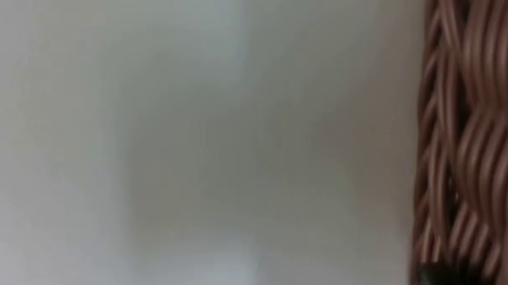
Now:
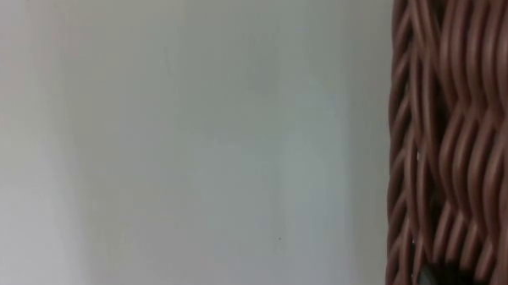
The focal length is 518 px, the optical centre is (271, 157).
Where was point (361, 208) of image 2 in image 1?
out of view
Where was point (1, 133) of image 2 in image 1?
out of view
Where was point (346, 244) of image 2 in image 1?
out of view
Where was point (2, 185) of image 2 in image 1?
out of view
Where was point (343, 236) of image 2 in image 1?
out of view
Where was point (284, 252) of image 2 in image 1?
out of view
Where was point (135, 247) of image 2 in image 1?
out of view
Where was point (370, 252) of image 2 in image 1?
out of view
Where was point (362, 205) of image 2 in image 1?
out of view
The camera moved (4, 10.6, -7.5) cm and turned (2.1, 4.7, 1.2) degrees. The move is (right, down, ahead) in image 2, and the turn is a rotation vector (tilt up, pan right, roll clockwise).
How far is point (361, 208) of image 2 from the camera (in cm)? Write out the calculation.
In image 1: out of view, so can't triangulate
Depth by eye ≈ 22.5 cm
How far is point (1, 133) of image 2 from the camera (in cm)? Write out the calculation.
In image 1: out of view, so can't triangulate
Depth by eye ≈ 17.6 cm
